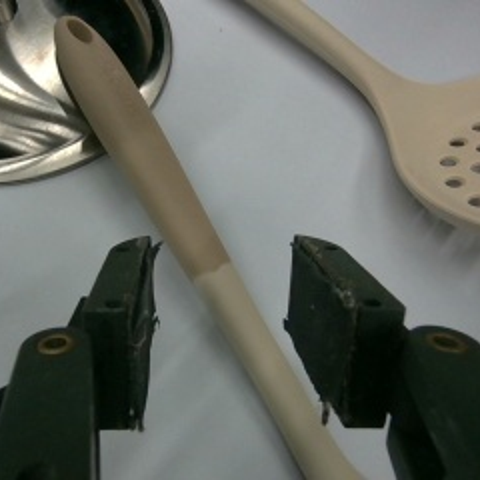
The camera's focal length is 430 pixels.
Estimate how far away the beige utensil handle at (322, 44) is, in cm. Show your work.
Real span: about 1.4 cm
Opposite edges: (315, 53), (335, 28)
Span in pixels = sqrt((335 - 315)^2 + (53 - 28)^2) = 32 px
Depth = focal length * real span / span in pixels = 430 * 1.4 / 32 = 18.8 cm
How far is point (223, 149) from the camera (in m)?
0.182
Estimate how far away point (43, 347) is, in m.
0.069
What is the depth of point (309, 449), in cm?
13.2
